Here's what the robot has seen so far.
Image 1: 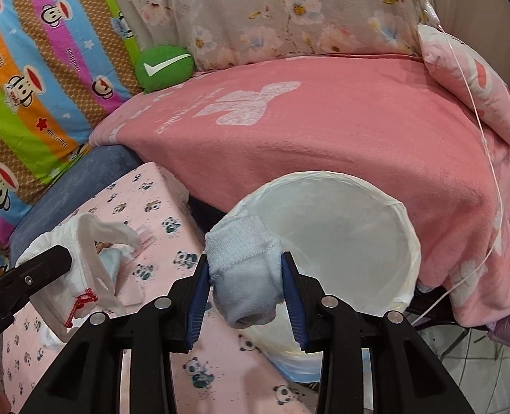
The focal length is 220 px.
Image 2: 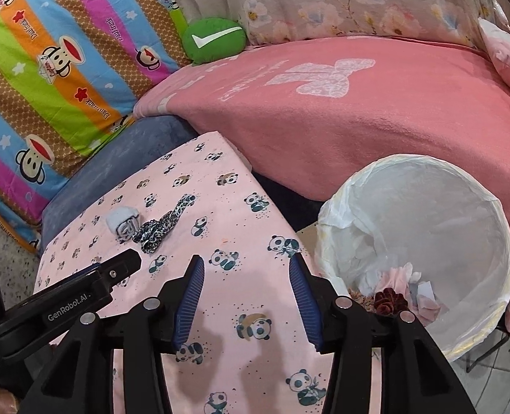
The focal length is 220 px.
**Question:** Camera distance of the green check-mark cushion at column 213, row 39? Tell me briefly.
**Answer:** 93.4 centimetres from the camera.

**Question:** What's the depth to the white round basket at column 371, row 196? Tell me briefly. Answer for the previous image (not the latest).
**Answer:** 27.2 centimetres or so.

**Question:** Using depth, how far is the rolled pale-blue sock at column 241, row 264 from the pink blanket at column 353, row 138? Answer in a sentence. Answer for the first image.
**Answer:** They're about 30.4 centimetres apart.

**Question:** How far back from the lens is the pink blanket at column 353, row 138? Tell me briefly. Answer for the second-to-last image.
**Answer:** 31.9 centimetres from the camera.

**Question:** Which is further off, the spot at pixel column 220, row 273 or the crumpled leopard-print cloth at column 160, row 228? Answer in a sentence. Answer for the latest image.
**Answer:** The crumpled leopard-print cloth at column 160, row 228 is the more distant one.

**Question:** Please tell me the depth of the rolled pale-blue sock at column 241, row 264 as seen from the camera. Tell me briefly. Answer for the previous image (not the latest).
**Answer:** Looks like 10.1 centimetres.

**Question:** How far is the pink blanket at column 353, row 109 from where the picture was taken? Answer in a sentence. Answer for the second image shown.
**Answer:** The pink blanket at column 353, row 109 sits about 31.3 centimetres away.

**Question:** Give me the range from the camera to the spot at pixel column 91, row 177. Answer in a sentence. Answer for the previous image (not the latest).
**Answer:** It's 66.8 centimetres away.

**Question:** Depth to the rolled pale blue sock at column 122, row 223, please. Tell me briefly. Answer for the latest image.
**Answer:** 31.2 centimetres or so.

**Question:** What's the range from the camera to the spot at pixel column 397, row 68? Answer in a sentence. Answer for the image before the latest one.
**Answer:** The camera is 50.6 centimetres from the spot at pixel column 397, row 68.

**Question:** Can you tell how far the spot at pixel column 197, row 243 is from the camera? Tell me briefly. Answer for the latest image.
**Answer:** Close to 28.2 centimetres.

